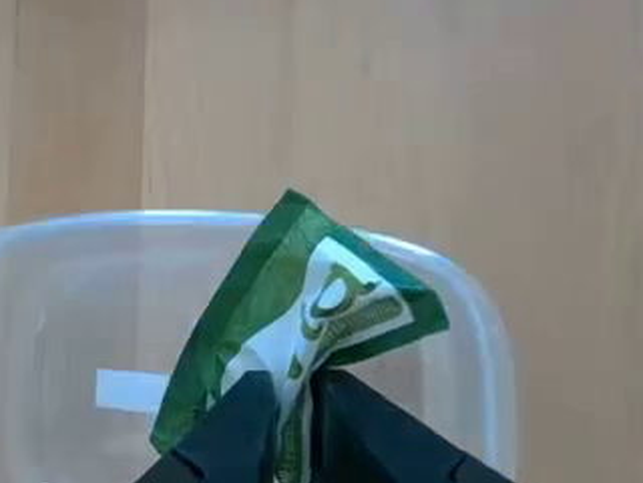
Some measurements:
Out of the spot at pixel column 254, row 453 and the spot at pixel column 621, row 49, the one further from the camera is the spot at pixel column 621, row 49.
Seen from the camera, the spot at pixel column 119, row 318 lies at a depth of 20 cm.
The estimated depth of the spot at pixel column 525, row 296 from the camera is 19 cm.
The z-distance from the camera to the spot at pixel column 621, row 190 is 19 cm.
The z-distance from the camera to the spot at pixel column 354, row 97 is 20 cm.
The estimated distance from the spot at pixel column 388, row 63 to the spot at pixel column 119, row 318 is 11 cm.
